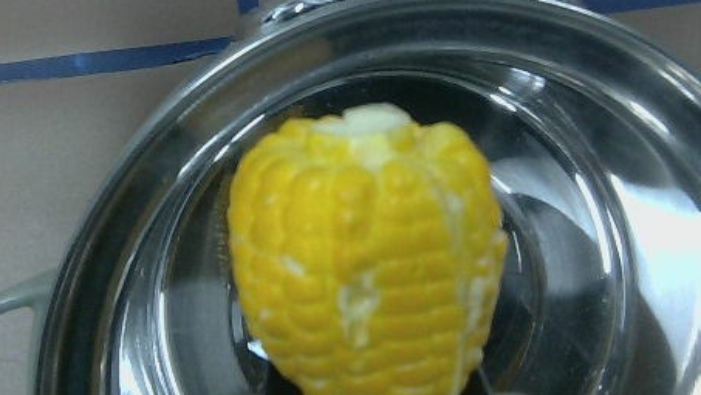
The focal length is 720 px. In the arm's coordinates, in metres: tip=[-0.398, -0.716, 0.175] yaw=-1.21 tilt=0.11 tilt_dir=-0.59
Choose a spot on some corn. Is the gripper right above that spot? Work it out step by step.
Corn: pixel (369, 243)
Going straight down, the gripper lands at: (364, 365)
Gap right in the image ~ -0.005 m
Gap up in the image ~ 0.036 m
Image right, in the arm's axes = (cos(yaw), sin(yaw)) = (cos(-1.21), sin(-1.21)) = (0.353, -0.936)
Image up, in the arm's axes = (-sin(yaw), cos(yaw)) = (0.936, 0.353)
Move = gap right * image right + gap up * image up = -0.005 * (0.353, -0.936) + 0.036 * (0.936, 0.353) = (0.032, 0.017) m
Goal = tip + move = (-0.398, -0.716) + (0.032, 0.017) = (-0.366, -0.699) m
Distance to move = sqrt(0.032**2 + 0.017**2) = 0.036 m
Lined up (within 0.02 m)? 0.036 >= 0.02, so no
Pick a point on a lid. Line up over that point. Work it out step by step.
Lid: pixel (650, 302)
Going straight down, the gripper lands at: (364, 365)
Gap right in the image ~ 0.113 m
Gap up in the image ~ -0.015 m (as if seen from straight overhead; perspective puts the point's pixel above the landing spot)
Image right, in the arm's axes = (cos(yaw), sin(yaw)) = (cos(-1.21), sin(-1.21)) = (0.353, -0.936)
Image up, in the arm's axes = (-sin(yaw), cos(yaw)) = (0.936, 0.353)
Move = gap right * image right + gap up * image up = 0.113 * (0.353, -0.936) + (-0.015) * (0.936, 0.353) = (0.026, -0.111) m
Goal = tip + move = (-0.398, -0.716) + (0.026, -0.111) = (-0.372, -0.827) m
Distance to move = sqrt(0.026**2 + (-0.111)**2) = 0.114 m
Lined up already (within 0.02 m)? 0.114 >= 0.02, so no
